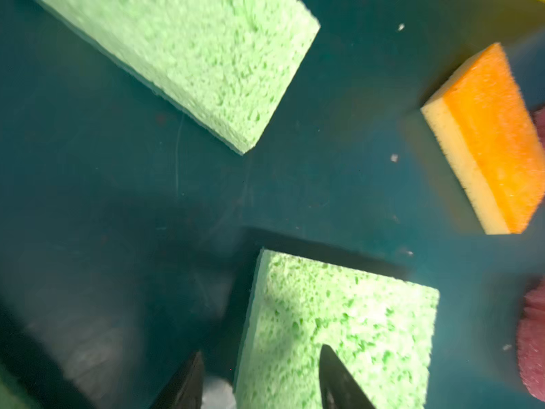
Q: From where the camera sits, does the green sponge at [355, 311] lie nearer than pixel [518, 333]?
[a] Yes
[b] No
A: [a]
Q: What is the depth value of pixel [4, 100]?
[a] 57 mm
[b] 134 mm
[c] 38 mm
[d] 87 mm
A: [d]
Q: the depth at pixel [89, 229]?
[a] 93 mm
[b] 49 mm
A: [a]
